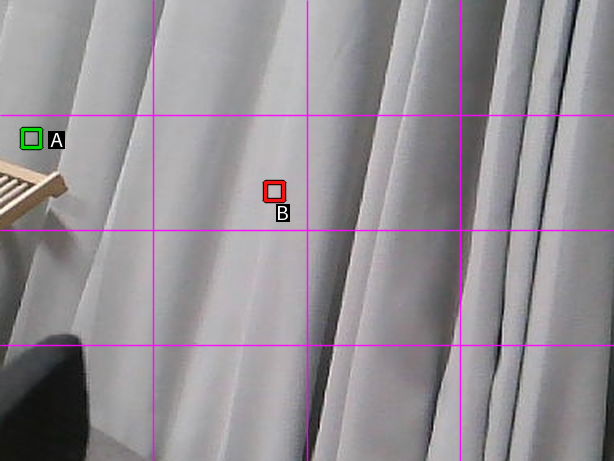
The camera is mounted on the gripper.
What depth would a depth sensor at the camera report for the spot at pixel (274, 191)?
79.3 cm.
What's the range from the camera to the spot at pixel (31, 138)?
103.5 cm.
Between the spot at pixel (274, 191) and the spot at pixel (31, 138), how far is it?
40.9 cm.
